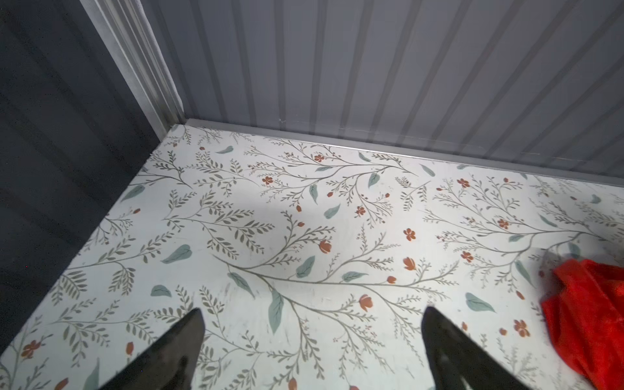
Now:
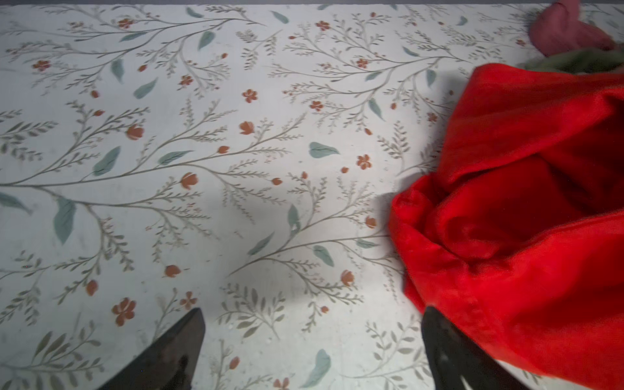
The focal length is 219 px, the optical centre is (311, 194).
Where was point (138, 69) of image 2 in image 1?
[327, 195]
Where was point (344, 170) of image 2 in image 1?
[503, 331]
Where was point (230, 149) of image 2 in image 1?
[397, 281]
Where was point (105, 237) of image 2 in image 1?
[303, 337]
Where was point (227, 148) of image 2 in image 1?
[395, 279]
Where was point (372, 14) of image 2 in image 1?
[505, 179]
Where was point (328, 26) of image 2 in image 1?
[468, 184]
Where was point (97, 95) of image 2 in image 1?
[300, 209]
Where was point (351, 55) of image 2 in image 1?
[492, 214]
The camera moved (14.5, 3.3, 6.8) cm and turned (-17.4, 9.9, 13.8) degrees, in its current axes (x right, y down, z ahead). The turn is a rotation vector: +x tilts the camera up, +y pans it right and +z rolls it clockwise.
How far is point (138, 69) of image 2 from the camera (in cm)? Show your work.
Same point in image 1: (327, 195)
Lens distortion: small, but non-square pixels can throw off triangulation
Estimated depth ≈ 23.7 cm
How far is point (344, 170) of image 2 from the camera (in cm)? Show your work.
Same point in image 1: (503, 331)
Lens distortion: small, but non-square pixels can throw off triangulation
Estimated depth ≈ 22.4 cm
